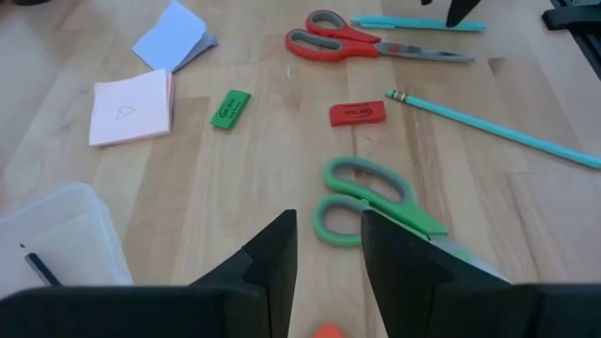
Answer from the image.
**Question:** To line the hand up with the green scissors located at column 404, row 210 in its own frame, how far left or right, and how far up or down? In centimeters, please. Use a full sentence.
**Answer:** The in-plane displacement from the gripper axis to the green scissors located at column 404, row 210 amounts to 6.4 centimeters right and 4.8 centimeters down.

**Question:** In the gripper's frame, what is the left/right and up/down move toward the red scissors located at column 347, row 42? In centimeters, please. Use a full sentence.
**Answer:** To center the red scissors located at column 347, row 42 on the tool axis, the gripper moves 3.6 centimeters right and 7.4 centimeters up.

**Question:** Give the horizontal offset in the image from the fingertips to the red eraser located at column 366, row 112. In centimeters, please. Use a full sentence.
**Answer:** The left/right gap between the gripper fingers and the red eraser located at column 366, row 112 measures 4.7 centimeters right.

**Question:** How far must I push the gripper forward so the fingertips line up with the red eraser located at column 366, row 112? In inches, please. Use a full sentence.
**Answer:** For the fingertips to be even with the red eraser located at column 366, row 112, the arm must advance 7.1 inches.

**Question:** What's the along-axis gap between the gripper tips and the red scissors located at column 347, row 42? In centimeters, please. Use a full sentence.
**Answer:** The forward distance from the fingertips along the gripper's pointing direction to the red scissors located at column 347, row 42 is 25.0 centimeters.

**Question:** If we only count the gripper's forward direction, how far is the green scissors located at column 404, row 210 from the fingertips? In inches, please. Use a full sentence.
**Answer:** The gripper's remaining advance to be level with the green scissors located at column 404, row 210 is 4.1 inches.

